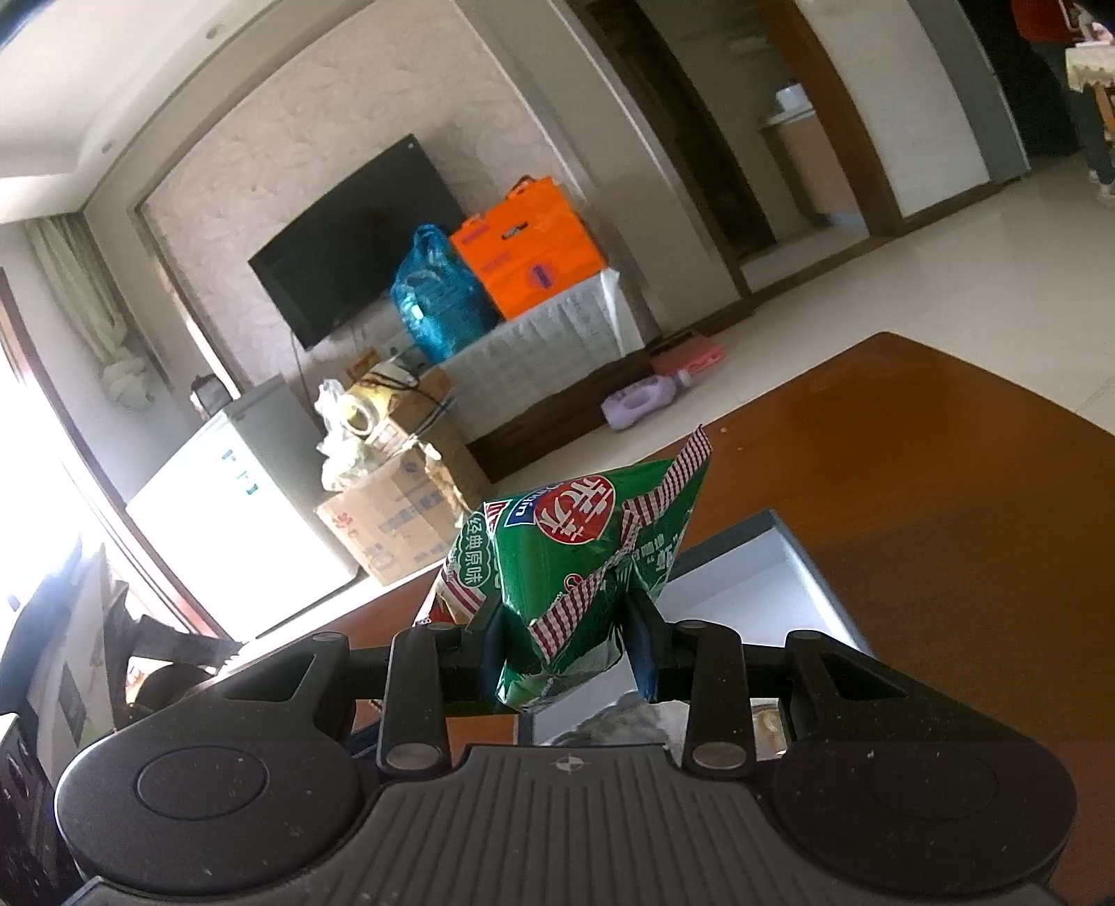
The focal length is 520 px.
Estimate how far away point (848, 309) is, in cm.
168.6
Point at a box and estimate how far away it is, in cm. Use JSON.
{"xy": [528, 249], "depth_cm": 167.5}
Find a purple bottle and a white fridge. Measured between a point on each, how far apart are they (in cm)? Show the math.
Purple bottle: pixel (636, 401), depth ≈ 178.3 cm
White fridge: pixel (230, 517), depth ≈ 179.2 cm
Gap across the image ≈ 168.1 cm
Depth gap = 179.2 - 178.3 = 0.9 cm
Total distance = sqrt(gap across the image^2 + depth gap^2) = sqrt(168.1^2 + 0.9^2) = 168.1 cm
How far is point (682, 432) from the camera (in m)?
1.577
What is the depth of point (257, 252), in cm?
189.2
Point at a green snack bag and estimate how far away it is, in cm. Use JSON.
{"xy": [563, 548], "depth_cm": 11.9}
